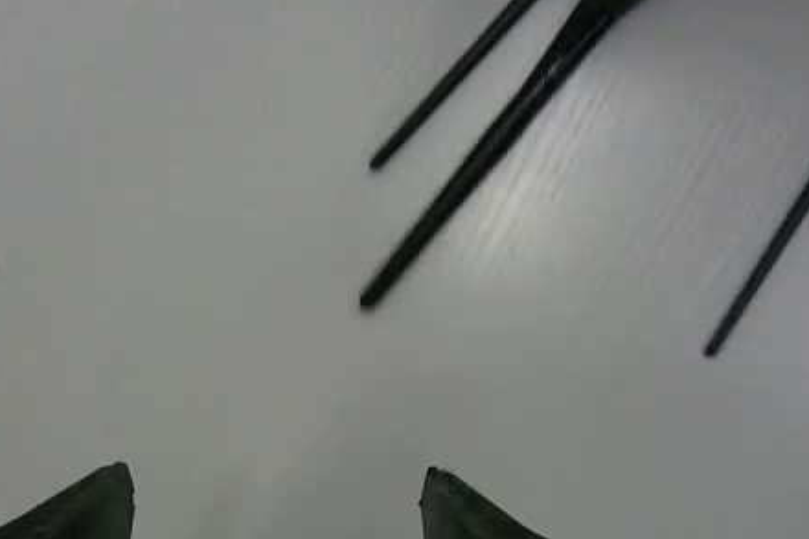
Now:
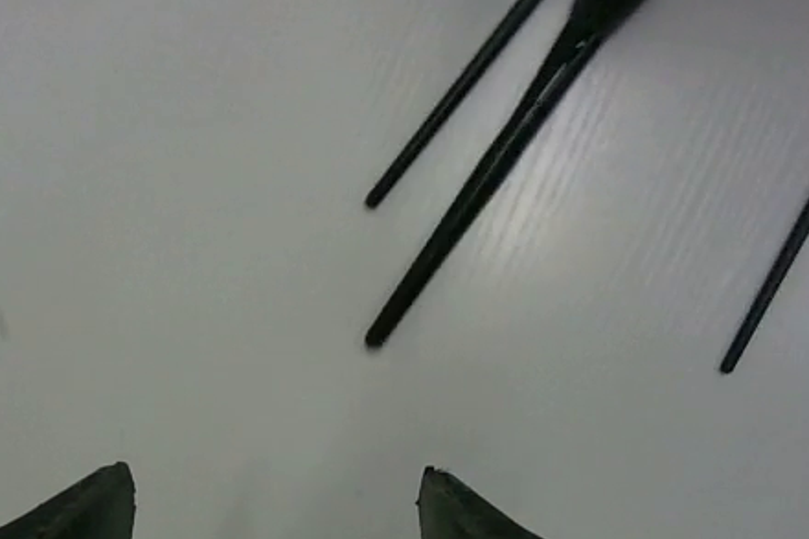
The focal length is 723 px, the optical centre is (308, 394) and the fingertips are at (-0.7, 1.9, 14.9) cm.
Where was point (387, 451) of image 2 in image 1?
[378, 433]
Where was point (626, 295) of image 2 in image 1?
[619, 275]
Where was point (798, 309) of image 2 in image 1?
[786, 297]
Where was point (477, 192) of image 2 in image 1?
[483, 159]
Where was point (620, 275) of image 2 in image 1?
[615, 254]
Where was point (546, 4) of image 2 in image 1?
out of view
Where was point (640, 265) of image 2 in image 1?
[635, 246]
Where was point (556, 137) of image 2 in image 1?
[562, 114]
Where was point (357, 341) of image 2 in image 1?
[352, 302]
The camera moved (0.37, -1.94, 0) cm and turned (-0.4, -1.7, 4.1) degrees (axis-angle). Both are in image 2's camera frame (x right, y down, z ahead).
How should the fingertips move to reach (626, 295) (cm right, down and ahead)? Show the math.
Same point in image 1: (619, 275)
Lens distortion: small
Without the rotation = (619, 275) rotated by (0.4, 1.7, -4.1) degrees = (635, 245)
Parallax in y = 245 - 295 = -50 px
Pixels from centre = 245 - 394 = -149 px
Depth = (focal length * move down - pixels from centre * move ahead) / parallax = (723 * (-1.94) - (-149) * 0) / (-50) = (-1402.62 - 0) / (-50) = -1402.62 / (-50) = 28.1 cm
Right of the camera = (x - centre x) * depth / focal length = (626 - 308) * 28.1 / 723 = 12.4 cm
Down from the camera = (y - centre y) * depth / focal length = (295 - 394) * 28.1 / 723 = -3.8 cm
Offset = (right, down, depth) - fingertips = (12.4, -3.8, 28.1) - (-0.7, 1.9, 14.9) = (13.1, -5.7, 13.2) cm
Between the fingers? no
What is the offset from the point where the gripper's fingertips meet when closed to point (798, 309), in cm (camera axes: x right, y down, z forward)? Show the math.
Same point in image 1: (786, 297)
Lens distortion: small
Without the rotation = (786, 297) rotated by (0.4, 1.7, -4.1) degrees = (809, 254)
Parallax in y = 254 - 309 = -55 px
Pixels from centre = 254 - 394 = -140 px
Depth = (focal length * move down - pixels from centre * move ahead) / parallax = (723 * (-1.94) - (-140) * 0) / (-55) = (-1402.62 - 0) / (-55) = -1402.62 / (-55) = 25.5 cm
Right of the camera ~ 17.5 cm
Down from the camera ~ -3.0 cm
Offset = (right, down, depth) - fingertips = (17.5, -3.0, 25.5) - (-0.7, 1.9, 14.9) = (18.2, -4.9, 10.6) cm
Between the fingers? no
